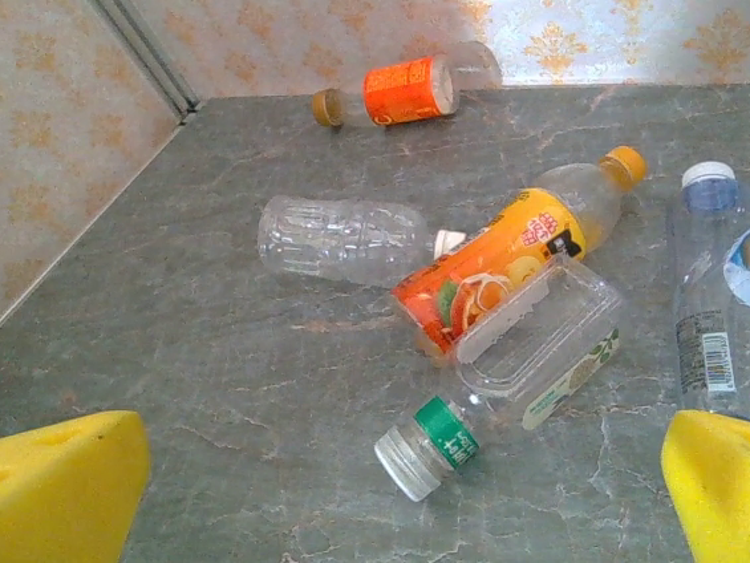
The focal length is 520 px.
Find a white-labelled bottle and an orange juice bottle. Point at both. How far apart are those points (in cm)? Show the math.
White-labelled bottle: at (355, 241), depth ≈ 39.1 cm
Orange juice bottle: at (567, 214), depth ≈ 33.7 cm
Difference across the image ≈ 14.4 cm
Depth difference = 39.1 - 33.7 = 5.4 cm
Distance = √(difference across the image² + depth difference²) = √(14.4² + 5.4²) = 15.4 cm
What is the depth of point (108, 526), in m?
0.081
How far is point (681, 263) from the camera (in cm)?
30.2
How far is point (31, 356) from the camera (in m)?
0.503
